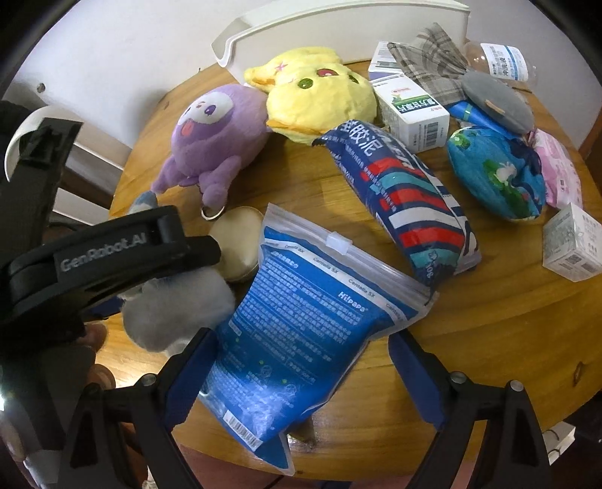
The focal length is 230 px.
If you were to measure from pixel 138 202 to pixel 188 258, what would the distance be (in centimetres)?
9.4

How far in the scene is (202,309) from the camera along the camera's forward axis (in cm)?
11.0

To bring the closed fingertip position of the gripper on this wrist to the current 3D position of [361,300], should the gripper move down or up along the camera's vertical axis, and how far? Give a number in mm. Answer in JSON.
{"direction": "up", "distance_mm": 21}

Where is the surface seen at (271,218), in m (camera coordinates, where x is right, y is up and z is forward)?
(-0.019, 0.023, 0.123)

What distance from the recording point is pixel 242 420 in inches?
3.39

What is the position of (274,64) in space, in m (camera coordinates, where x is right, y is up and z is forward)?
(-0.026, 0.165, 0.140)

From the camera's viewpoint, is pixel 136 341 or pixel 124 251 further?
pixel 136 341

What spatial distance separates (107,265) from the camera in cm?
5.9

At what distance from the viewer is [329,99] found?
4.49 inches

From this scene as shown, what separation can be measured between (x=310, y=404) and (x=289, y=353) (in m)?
0.026

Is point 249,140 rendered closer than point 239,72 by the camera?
Yes

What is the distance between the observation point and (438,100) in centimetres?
12.1

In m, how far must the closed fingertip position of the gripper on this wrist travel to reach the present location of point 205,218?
0.126

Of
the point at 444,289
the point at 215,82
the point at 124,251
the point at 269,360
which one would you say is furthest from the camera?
the point at 215,82

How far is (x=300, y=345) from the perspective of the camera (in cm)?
9.0

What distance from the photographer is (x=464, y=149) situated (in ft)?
0.334

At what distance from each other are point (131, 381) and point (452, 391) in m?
0.277

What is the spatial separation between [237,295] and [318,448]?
11.6 cm

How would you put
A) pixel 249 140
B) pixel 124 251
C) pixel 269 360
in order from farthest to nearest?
pixel 249 140
pixel 269 360
pixel 124 251

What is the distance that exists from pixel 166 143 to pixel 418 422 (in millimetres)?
425

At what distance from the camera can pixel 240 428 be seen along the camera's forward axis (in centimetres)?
8.6

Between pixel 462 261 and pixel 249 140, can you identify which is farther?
pixel 249 140

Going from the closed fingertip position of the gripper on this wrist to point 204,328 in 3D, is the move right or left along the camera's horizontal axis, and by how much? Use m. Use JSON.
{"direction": "left", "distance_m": 0.049}

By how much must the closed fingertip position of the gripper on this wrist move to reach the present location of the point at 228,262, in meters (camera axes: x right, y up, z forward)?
(-0.052, 0.036, 0.016)

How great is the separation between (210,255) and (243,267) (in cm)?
2.4

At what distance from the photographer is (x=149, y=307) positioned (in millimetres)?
95

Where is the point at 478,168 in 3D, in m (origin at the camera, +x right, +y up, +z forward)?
(0.098, 0.053, 0.096)
